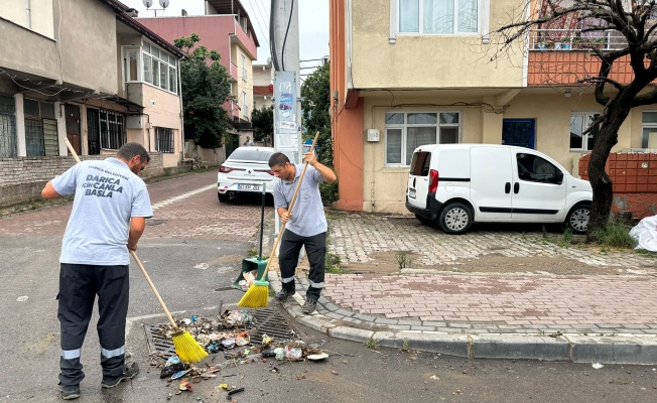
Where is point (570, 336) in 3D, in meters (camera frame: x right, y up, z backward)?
(2.19, -1.22, -4.39)

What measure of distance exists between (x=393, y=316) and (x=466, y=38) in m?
8.23

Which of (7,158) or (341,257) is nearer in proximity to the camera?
(341,257)

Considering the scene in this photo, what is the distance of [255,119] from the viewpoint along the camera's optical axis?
46312 millimetres

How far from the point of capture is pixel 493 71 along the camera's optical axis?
36.6ft

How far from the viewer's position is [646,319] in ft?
15.9

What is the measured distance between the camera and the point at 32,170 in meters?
13.9

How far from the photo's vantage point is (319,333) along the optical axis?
4.67 metres

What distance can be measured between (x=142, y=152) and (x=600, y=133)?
27.4ft

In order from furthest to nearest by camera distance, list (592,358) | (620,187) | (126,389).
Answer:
(620,187)
(592,358)
(126,389)

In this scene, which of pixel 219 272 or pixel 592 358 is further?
pixel 219 272

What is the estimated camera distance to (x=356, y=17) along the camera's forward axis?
11.0 m

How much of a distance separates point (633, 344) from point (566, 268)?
3089 millimetres

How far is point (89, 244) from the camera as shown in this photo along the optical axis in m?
3.43

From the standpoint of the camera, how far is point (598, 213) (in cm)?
901

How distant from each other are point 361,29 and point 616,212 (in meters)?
7.14

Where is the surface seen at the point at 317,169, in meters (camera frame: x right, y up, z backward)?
(-0.11, 0.32, -4.84)

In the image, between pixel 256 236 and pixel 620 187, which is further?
pixel 620 187

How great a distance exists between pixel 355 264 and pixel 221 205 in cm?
722

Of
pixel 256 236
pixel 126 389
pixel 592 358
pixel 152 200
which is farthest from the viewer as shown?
pixel 152 200

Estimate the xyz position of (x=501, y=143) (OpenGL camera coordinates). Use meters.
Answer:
(4.49, 1.50, -12.61)

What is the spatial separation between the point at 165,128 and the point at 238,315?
72.3 feet

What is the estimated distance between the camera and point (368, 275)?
21.2 feet
